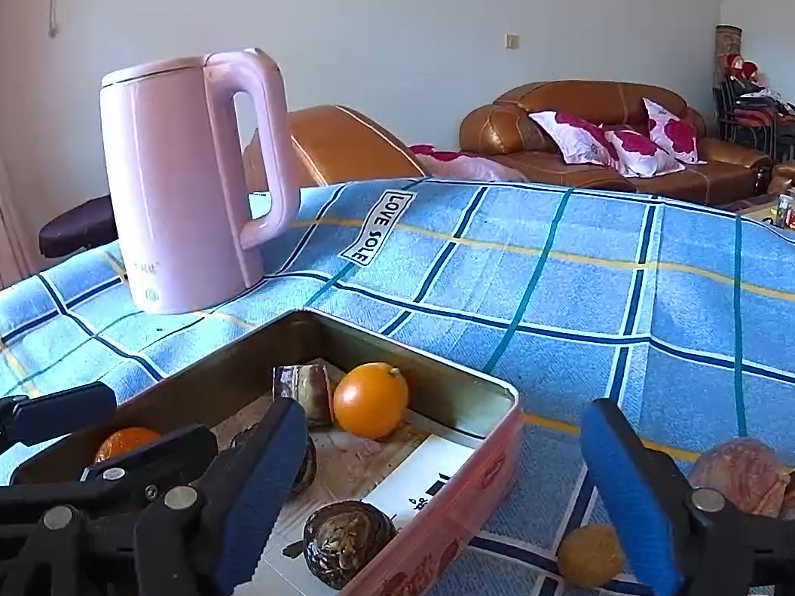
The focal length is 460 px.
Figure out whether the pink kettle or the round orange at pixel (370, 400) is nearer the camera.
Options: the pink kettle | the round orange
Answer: the round orange
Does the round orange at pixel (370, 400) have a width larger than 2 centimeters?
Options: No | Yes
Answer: Yes
